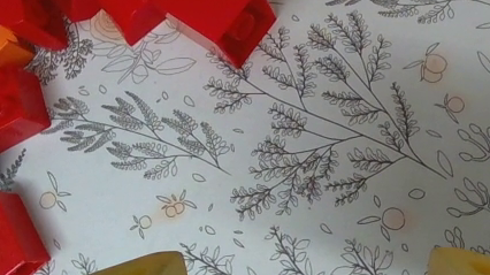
Operator: If this image were displayed normally, would the red lego located at (1,106) show up on the left or right half?
Robot: Left
Operator: Would pushing the red lego located at (1,106) toward the gripper mean moving it leftward in the camera's view?
Robot: No
